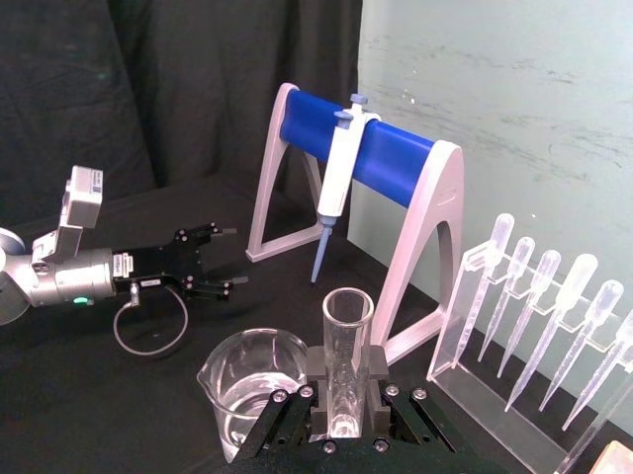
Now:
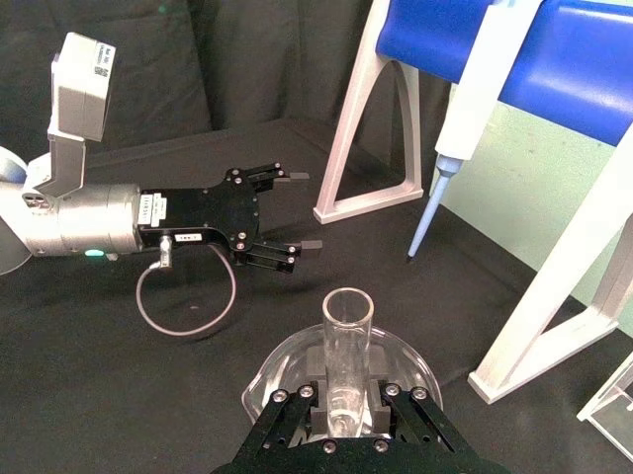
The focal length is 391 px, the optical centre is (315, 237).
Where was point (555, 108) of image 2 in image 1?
[380, 185]
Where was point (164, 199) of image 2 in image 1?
[131, 257]
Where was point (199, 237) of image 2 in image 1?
[158, 282]
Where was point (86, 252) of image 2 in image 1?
[75, 300]
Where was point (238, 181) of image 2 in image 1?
[184, 238]
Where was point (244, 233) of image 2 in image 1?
[191, 276]
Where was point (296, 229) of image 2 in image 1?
[232, 268]
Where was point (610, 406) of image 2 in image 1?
[446, 369]
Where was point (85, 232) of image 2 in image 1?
[75, 286]
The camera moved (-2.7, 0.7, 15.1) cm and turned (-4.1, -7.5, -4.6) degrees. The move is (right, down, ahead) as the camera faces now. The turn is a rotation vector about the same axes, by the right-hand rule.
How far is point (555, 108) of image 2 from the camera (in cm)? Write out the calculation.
Match in image 1: (380, 185)
Lens distortion: small
Without the rotation = (380, 185) rotated by (4.1, 7.5, 4.6) degrees = (441, 162)
Disparity in x = 441 - 555 = -114 px
Pixels from centre = 441 - 315 = 126 px
Depth = (focal length * move right - pixels from centre * move ahead) / disparity = (391 * (-2.7) - 126 * 15.1) / (-114) = (-1055.7 - 1902.6) / (-114) = -2958.3 / (-114) = 26.0 cm
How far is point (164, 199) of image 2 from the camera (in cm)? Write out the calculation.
Match in image 1: (131, 257)
Lens distortion: small
Without the rotation = (131, 257) rotated by (4.1, 7.5, 4.6) degrees = (190, 217)
Disparity in x = 190 - 164 = 26 px
Pixels from centre = 190 - 315 = -125 px
Depth = (focal length * move right - pixels from centre * move ahead) / disparity = (391 * (-2.7) - (-125) * 15.1) / 26 = (-1055.7 - (-1887.5)) / 26 = 831.8 / 26 = 32.0 cm
